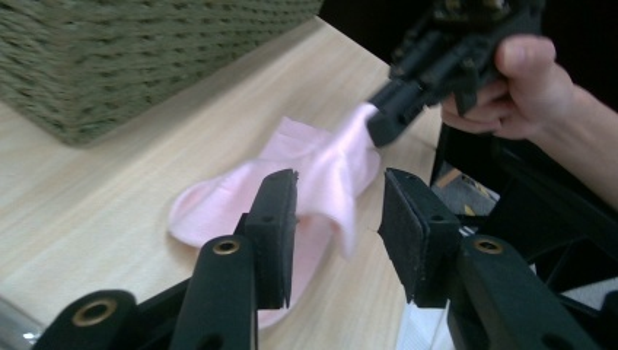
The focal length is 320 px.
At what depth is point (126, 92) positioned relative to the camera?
0.195 m

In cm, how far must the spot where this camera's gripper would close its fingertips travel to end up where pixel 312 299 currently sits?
10.5

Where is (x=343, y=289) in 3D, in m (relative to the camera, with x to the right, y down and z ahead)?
(0.022, 0.074, 0.205)

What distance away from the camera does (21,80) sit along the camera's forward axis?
6.56 inches

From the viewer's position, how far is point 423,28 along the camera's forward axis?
0.724 ft

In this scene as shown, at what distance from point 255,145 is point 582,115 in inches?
10.10

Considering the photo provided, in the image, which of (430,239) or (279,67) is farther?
(279,67)

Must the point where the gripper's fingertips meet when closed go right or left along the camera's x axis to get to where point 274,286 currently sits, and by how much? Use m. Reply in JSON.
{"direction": "left", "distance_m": 0.018}

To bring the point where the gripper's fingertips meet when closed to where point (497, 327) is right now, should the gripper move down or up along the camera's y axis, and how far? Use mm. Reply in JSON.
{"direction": "down", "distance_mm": 18}

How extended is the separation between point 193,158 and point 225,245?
163 mm

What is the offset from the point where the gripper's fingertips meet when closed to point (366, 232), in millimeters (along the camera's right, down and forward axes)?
(34, 37, 131)

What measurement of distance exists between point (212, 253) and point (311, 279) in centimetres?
14.5

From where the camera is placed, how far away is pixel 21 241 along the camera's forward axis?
0.486 feet

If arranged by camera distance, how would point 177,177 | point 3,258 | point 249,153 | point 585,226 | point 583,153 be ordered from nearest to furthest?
point 3,258 < point 177,177 < point 249,153 < point 583,153 < point 585,226

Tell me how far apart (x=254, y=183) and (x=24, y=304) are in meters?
0.129

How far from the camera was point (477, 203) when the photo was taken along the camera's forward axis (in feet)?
5.070

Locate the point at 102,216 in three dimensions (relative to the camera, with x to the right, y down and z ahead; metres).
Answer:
(-0.112, 0.022, 0.170)

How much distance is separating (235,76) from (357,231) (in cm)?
17.7

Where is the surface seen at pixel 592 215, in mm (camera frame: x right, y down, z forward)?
(284, 40, 315)

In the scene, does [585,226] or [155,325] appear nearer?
[155,325]

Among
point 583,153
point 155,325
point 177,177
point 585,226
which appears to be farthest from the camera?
point 585,226

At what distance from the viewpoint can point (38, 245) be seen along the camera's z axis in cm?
15.0

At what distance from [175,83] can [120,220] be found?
0.114 meters

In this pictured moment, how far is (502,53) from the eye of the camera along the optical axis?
0.180 metres

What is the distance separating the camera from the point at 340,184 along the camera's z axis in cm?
15.9

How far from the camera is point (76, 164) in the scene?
18.1 cm

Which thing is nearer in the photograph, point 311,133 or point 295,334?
point 295,334
